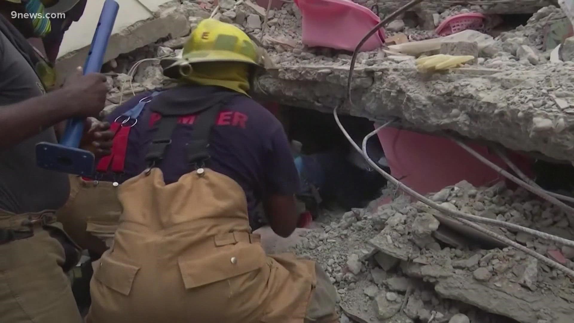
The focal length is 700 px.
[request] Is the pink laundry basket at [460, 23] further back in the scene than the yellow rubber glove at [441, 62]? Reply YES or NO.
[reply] YES
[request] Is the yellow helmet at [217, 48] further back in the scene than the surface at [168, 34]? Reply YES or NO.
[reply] NO
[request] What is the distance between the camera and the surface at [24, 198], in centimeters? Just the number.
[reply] 233.5
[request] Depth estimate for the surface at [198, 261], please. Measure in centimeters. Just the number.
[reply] 228.6
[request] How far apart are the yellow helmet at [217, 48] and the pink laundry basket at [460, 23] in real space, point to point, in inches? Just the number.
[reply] 51.6
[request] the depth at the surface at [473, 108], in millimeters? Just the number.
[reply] 2555
